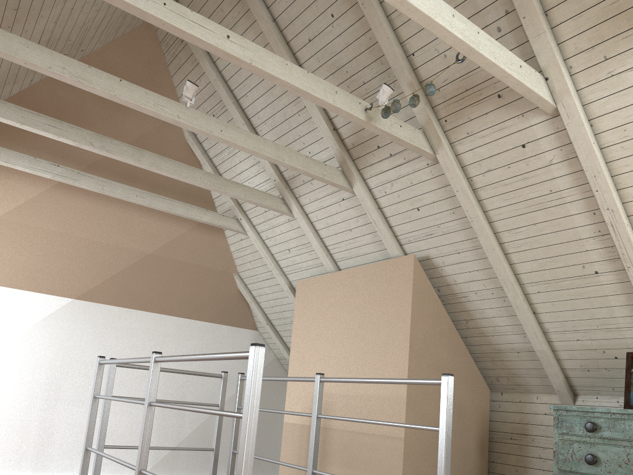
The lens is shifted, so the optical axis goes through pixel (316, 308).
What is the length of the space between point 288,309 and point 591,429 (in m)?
2.54

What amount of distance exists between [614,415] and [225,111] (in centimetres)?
271

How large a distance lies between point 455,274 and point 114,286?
2.55m

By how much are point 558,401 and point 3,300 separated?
3628mm

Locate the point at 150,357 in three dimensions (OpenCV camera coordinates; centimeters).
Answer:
(-66, 20, 215)

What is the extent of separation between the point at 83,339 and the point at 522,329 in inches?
120

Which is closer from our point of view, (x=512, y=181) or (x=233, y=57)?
(x=233, y=57)

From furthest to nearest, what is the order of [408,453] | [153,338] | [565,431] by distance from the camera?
[153,338] > [408,453] > [565,431]

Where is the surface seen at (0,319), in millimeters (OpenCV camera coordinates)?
(-2164, 77, 3729)

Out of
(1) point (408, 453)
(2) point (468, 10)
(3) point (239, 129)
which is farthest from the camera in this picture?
(1) point (408, 453)

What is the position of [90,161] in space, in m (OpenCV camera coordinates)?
(-1.49, -0.97, 3.58)

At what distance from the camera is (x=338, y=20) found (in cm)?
251

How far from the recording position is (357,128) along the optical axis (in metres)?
2.82

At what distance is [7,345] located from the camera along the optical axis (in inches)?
147

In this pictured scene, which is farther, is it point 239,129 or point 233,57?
point 239,129

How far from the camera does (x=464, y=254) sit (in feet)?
9.42

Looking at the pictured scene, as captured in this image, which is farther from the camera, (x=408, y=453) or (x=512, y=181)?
(x=408, y=453)

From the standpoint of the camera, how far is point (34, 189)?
3.52 m

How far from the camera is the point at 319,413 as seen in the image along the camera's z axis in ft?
8.36

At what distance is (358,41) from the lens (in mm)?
2507

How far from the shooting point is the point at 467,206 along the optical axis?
2.63 m

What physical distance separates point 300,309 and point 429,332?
110 centimetres

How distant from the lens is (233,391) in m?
4.73
